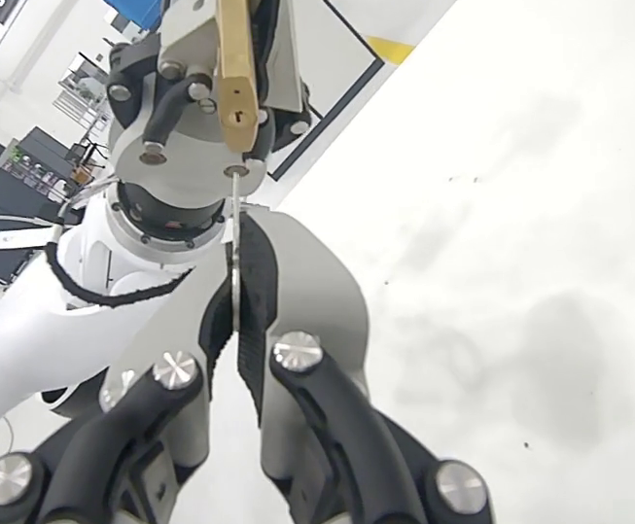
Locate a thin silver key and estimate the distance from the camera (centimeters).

x=236, y=268, 11.5 centimeters

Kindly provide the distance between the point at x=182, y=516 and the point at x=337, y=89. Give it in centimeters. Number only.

209.8

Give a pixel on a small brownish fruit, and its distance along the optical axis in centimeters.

No small brownish fruit in this image.

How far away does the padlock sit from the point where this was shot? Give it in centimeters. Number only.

12.3

